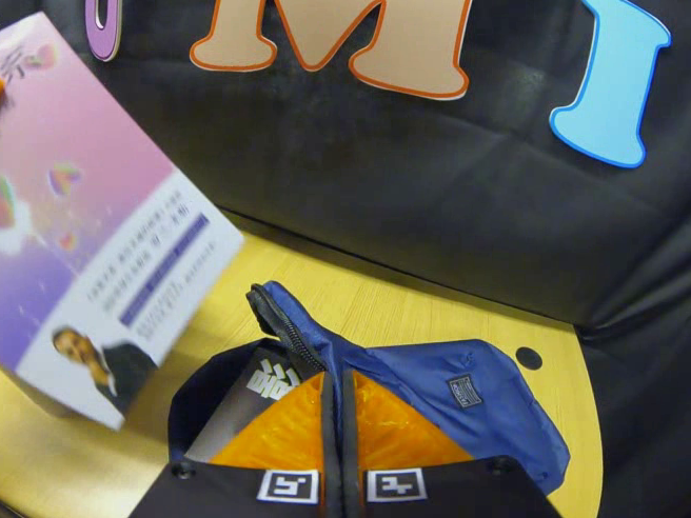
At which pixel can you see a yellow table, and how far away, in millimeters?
(402, 311), 535 millimeters

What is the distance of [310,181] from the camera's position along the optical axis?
486 mm

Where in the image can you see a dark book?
[253,387]

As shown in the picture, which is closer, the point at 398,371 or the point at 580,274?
the point at 398,371

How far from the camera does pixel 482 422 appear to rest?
31.1cm

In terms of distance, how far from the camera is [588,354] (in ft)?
1.75

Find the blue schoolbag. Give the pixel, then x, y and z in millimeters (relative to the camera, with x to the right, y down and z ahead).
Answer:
(467, 397), at (138, 181, 339)

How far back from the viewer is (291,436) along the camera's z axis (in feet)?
0.32

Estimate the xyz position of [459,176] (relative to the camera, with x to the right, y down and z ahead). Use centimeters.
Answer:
(15.2, -12.2, 41.8)

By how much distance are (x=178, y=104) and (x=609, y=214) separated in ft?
2.23

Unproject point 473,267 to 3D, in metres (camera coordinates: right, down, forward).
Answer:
(0.209, 0.019, 0.527)

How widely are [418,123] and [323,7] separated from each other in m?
0.20

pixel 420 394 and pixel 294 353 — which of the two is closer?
pixel 294 353

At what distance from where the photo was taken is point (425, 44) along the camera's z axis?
0.30 metres

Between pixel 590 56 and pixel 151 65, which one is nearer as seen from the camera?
pixel 590 56

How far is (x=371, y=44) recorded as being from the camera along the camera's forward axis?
316 mm

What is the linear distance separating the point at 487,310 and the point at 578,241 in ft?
0.73

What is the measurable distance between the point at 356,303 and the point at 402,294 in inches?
3.54

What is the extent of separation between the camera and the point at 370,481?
6.8 centimetres

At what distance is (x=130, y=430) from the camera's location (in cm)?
27.3
